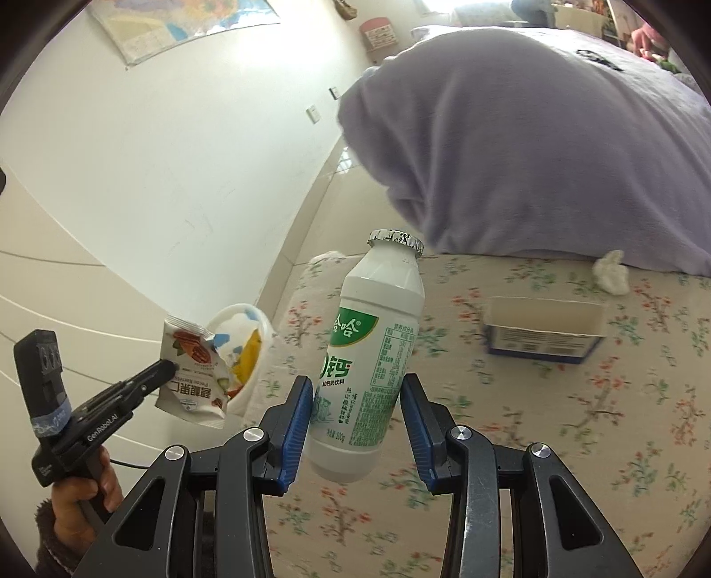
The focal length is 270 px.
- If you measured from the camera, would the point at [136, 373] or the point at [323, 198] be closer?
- the point at [136, 373]
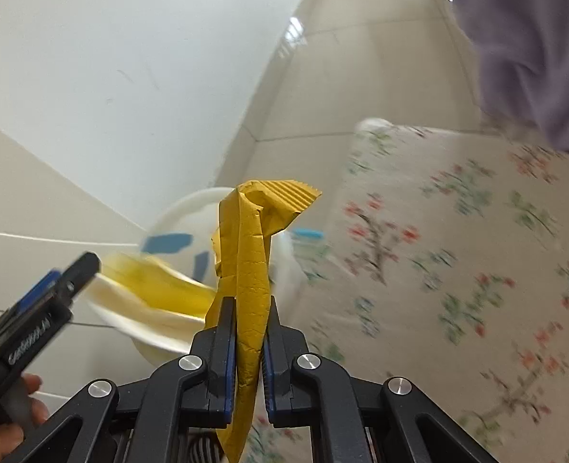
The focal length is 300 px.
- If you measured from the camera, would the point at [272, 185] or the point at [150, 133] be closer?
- the point at [272, 185]
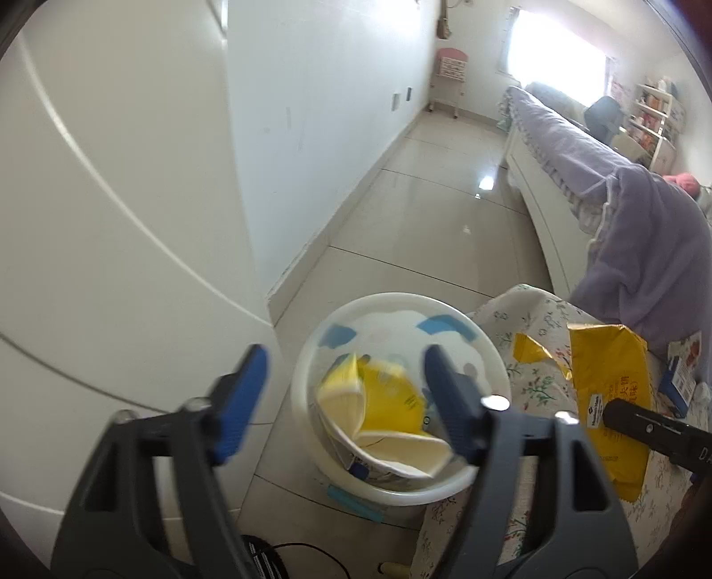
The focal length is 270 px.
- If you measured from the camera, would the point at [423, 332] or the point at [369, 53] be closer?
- the point at [423, 332]
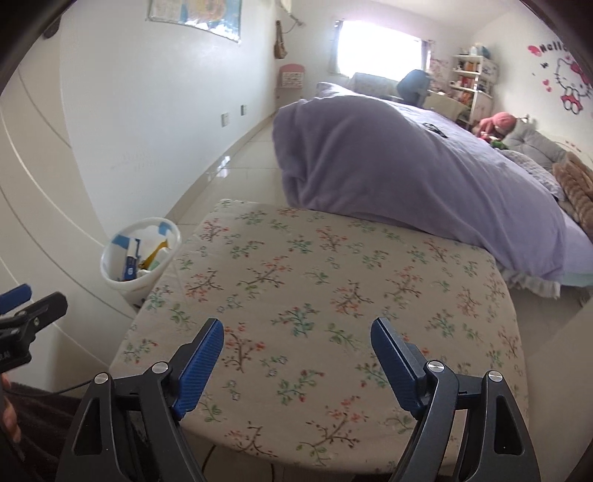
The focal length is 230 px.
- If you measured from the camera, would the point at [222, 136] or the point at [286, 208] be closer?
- the point at [286, 208]
